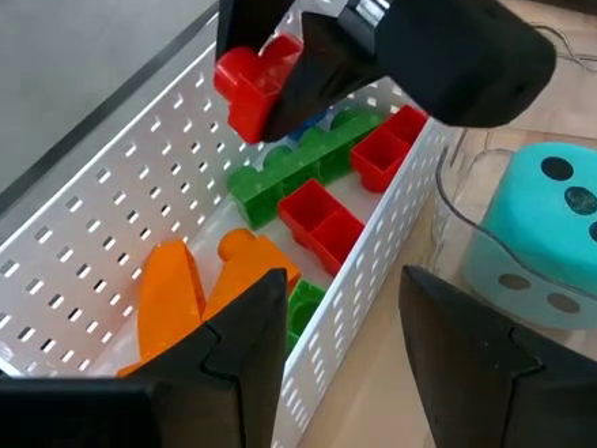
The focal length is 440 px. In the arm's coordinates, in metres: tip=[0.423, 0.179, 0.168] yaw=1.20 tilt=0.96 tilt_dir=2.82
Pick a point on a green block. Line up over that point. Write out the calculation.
Green block: at (320, 160)
Where the gripper would land: (347, 415)
Gap right in the picture ≈ -0.011 m
Gap up in the picture ≈ 0.167 m
Picture right, in the arm's axes = (cos(yaw), sin(yaw)) = (cos(1.20), sin(1.20)) = (0.362, 0.932)
Picture up, in the arm's axes = (-sin(yaw), cos(yaw)) = (-0.932, 0.362)
Move = gap right · picture right + gap up · picture up = -0.011 · (0.362, 0.932) + 0.167 · (-0.932, 0.362) = (-0.160, 0.050) m
Goal = tip + move = (0.423, 0.179) + (-0.160, 0.050) = (0.263, 0.229) m
Distance to move = √((-0.160)² + 0.050²) = 0.168 m
Lined up before the move (within 0.02 m)? 0.168 ≥ 0.02, so no
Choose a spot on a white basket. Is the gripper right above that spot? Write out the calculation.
White basket: at (41, 309)
Where the gripper would land: (347, 415)
Gap right in the picture ≈ -0.154 m
Gap up in the picture ≈ 0.038 m
Picture right, in the arm's axes = (cos(yaw), sin(yaw)) = (cos(1.20), sin(1.20)) = (0.362, 0.932)
Picture up, in the arm's axes = (-sin(yaw), cos(yaw)) = (-0.932, 0.362)
Move = gap right · picture right + gap up · picture up = -0.154 · (0.362, 0.932) + 0.038 · (-0.932, 0.362) = (-0.091, -0.130) m
Goal = tip + move = (0.423, 0.179) + (-0.091, -0.130) = (0.332, 0.049) m
Distance to move = √((-0.091)² + (-0.130)²) = 0.159 m
Lined up (within 0.02 m)? 0.159 ≥ 0.02, so no
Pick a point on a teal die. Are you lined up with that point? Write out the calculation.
Teal die: at (577, 214)
Where the gripper would land: (347, 415)
Gap right in the picture ≈ 0.124 m
Gap up in the picture ≈ 0.079 m
Picture right, in the arm's axes = (cos(yaw), sin(yaw)) = (cos(1.20), sin(1.20)) = (0.362, 0.932)
Picture up, in the arm's axes = (-sin(yaw), cos(yaw)) = (-0.932, 0.362)
Move = gap right · picture right + gap up · picture up = 0.124 · (0.362, 0.932) + 0.079 · (-0.932, 0.362) = (-0.029, 0.144) m
Goal = tip + move = (0.423, 0.179) + (-0.029, 0.144) = (0.394, 0.323) m
Distance to move = √((-0.029)² + 0.144²) = 0.147 m
Lined up (within 0.02 m)? 0.147 ≥ 0.02, so no
